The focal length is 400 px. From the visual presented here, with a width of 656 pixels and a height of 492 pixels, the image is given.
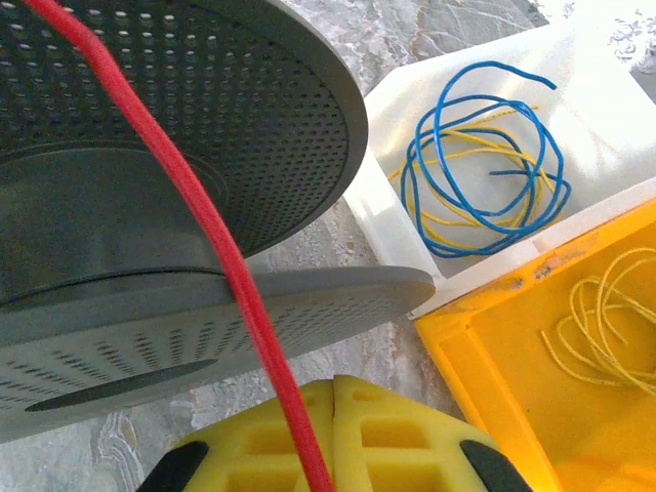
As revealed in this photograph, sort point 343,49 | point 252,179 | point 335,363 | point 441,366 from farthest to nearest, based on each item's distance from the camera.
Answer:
1. point 343,49
2. point 335,363
3. point 441,366
4. point 252,179

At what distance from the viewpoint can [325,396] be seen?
0.264 ft

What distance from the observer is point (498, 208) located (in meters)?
0.280

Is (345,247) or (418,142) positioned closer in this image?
(418,142)

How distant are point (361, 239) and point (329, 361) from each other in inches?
3.18

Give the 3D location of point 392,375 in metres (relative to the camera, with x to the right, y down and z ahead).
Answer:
(0.037, 0.077, 0.239)

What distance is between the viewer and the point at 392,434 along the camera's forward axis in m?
0.072

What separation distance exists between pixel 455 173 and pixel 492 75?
2.67 inches

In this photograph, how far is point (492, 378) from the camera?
20.0 centimetres

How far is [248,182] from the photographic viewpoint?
0.427 feet

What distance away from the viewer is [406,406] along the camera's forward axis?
0.075 meters

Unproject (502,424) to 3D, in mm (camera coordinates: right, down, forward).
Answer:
(87, 89, 199)

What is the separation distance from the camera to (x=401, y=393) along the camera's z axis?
0.775 ft

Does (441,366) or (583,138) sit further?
(583,138)

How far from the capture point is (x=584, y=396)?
0.809 ft

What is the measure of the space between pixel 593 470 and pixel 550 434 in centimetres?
3.0

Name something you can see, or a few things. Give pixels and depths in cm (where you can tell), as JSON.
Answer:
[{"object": "spool", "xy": [155, 103]}, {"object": "red cable", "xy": [206, 219]}, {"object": "orange bin", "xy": [482, 380], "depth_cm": 20.3}, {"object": "white tray", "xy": [400, 219], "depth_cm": 22.3}]
